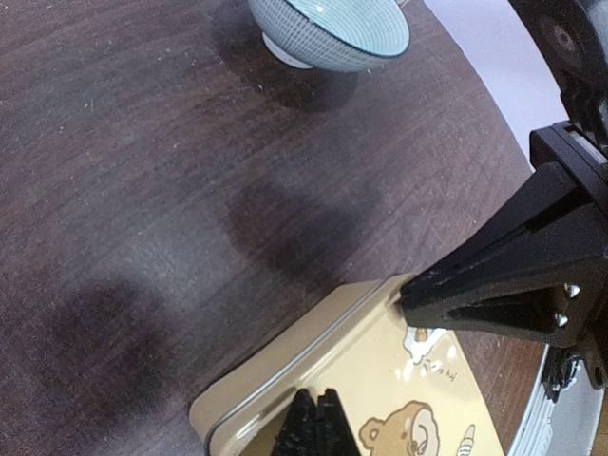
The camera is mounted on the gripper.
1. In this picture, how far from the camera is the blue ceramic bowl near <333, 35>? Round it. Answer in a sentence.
The z-distance from the camera to the blue ceramic bowl near <333, 35> is 13 centimeters.
